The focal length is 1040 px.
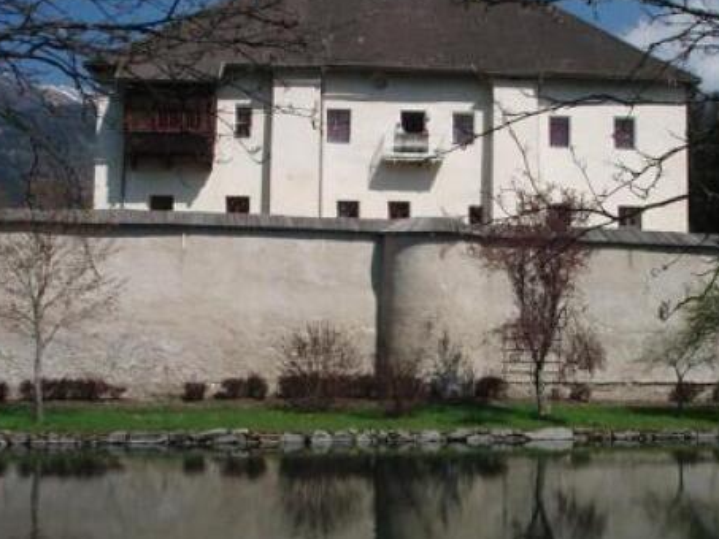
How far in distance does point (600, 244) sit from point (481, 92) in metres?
9.18

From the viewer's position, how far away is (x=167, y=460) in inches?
587

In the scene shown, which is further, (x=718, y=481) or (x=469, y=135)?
(x=718, y=481)

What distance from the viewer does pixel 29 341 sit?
21256mm

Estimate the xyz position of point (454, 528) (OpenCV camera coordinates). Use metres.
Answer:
(0.91, 2.48, 9.98)

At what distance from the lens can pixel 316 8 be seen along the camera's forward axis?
3034 centimetres

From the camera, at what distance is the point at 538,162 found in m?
30.5

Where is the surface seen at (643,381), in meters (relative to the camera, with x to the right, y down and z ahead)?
(6.32, 2.49, 23.11)

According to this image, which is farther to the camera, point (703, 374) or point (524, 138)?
point (524, 138)

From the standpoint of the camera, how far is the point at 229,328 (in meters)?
22.1

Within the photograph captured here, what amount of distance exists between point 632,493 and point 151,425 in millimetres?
8501

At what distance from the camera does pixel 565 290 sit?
72.1 ft

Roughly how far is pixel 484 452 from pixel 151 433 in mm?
5374

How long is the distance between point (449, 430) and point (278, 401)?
433cm

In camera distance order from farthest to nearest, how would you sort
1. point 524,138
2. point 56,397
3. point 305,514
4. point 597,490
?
point 524,138 → point 56,397 → point 597,490 → point 305,514

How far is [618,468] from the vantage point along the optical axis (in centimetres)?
1455

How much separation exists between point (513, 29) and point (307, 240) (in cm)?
1242

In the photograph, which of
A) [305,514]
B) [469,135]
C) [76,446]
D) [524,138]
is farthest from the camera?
[524,138]

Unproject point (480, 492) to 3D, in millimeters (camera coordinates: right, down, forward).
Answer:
(1403, 2592, 12142)

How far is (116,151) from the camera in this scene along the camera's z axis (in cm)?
3044

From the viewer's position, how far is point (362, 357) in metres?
22.5

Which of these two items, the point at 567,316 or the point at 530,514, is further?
the point at 567,316

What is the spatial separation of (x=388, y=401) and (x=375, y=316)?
130 inches
